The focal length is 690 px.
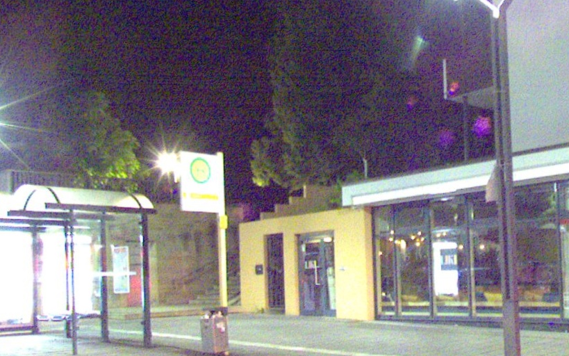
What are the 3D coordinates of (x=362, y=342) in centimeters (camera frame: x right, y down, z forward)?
(143, 293, 1244)

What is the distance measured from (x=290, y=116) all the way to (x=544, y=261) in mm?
14732

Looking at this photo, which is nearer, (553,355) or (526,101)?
(553,355)

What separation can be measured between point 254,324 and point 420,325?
418cm

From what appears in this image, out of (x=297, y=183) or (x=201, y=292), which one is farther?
(x=297, y=183)

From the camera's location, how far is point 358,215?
16.9 meters

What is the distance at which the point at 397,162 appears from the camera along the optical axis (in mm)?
26151

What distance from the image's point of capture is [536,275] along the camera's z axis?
16513mm

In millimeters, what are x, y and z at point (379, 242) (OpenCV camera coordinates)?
(2368, 1545, 16948)

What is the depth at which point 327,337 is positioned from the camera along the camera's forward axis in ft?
44.2

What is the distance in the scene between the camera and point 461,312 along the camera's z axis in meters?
14.7

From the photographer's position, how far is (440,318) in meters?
15.0

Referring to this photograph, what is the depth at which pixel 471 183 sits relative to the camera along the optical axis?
13.8 m

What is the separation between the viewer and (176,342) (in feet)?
44.9

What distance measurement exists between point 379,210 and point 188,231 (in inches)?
383

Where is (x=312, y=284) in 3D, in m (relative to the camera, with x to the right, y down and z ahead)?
(0.80, 2.89, 19.21)

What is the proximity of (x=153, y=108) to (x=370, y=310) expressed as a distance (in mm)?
54756

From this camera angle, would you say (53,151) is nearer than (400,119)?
No

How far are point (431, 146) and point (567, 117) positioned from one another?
8.62m

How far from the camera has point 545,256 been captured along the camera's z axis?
18814 mm

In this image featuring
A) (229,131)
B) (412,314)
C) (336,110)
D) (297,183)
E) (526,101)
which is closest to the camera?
(412,314)

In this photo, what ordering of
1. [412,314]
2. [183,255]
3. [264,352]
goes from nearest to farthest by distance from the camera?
[264,352] → [412,314] → [183,255]

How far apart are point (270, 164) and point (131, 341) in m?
21.6
